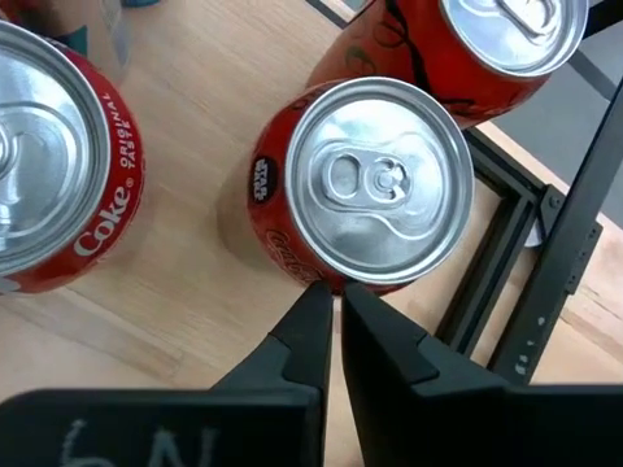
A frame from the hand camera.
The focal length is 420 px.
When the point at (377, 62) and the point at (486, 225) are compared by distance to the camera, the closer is the point at (377, 62).
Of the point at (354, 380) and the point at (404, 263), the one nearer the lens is the point at (354, 380).
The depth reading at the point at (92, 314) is 9.4 inches.
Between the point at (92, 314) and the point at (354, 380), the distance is 7.9 inches.
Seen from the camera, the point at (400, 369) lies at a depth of 2.5 inches.
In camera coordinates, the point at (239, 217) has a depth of 10.0 inches.
